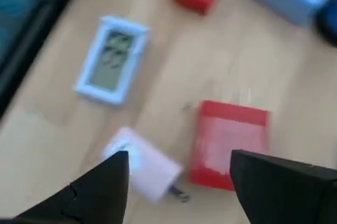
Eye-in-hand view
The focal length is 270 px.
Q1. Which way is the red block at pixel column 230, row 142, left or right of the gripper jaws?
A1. right

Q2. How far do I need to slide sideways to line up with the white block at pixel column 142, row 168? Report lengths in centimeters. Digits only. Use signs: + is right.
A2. -1.9

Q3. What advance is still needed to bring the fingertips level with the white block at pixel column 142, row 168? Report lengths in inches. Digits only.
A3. 1.6

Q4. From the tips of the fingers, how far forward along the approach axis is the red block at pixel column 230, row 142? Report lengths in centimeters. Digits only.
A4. 6.0

